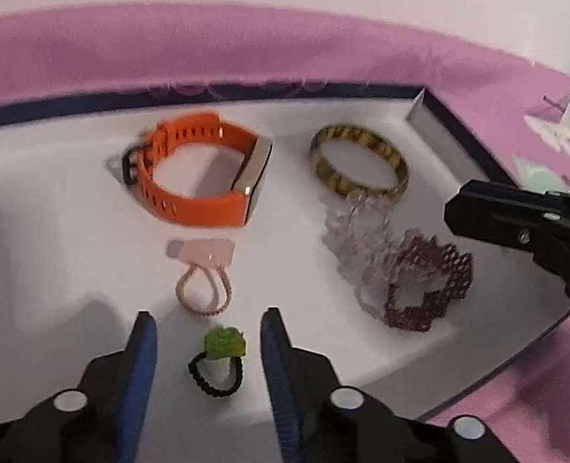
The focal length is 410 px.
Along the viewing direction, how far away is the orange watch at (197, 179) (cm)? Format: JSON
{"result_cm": 20}
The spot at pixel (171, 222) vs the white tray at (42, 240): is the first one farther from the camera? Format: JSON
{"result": true}
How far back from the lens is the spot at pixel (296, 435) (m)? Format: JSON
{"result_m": 0.07}
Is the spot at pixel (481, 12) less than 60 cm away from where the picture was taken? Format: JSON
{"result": true}
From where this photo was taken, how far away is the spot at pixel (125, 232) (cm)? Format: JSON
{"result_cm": 17}
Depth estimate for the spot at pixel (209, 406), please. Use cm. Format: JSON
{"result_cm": 13}
